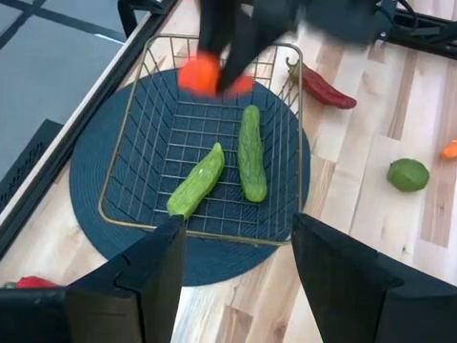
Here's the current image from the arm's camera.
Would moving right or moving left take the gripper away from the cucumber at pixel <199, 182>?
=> right
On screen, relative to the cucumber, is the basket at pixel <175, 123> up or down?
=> up
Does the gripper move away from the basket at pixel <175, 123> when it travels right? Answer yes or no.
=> Yes
